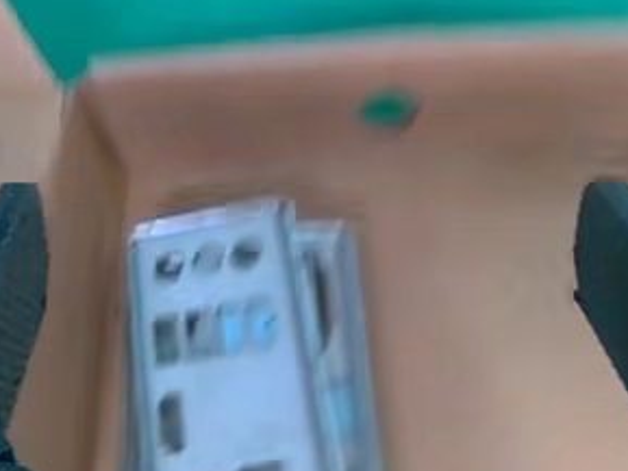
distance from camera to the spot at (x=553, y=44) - 0.270 metres
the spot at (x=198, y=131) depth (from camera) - 0.300 metres
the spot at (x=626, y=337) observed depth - 0.145 metres
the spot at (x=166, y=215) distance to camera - 0.308 metres
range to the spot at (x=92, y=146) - 0.283 metres
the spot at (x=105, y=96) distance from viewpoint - 0.285 metres
